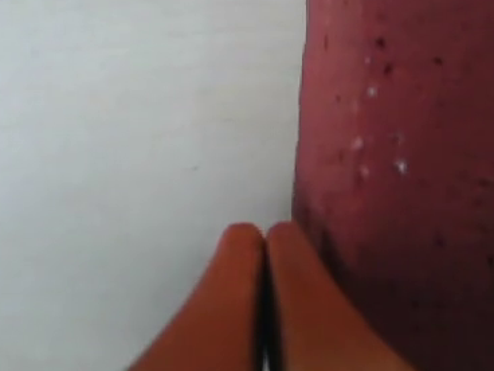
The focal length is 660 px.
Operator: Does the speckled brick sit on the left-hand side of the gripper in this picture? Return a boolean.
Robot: false
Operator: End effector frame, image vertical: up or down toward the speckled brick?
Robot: up
